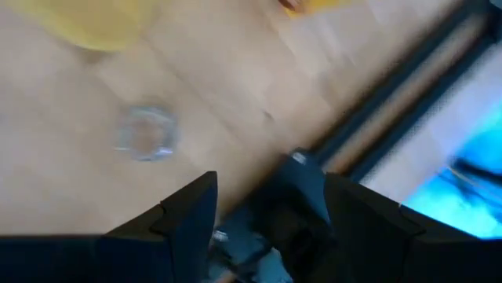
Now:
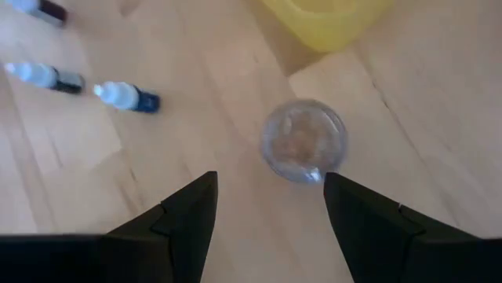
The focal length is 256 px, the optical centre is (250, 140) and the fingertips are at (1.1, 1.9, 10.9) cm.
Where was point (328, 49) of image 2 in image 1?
[117, 49]
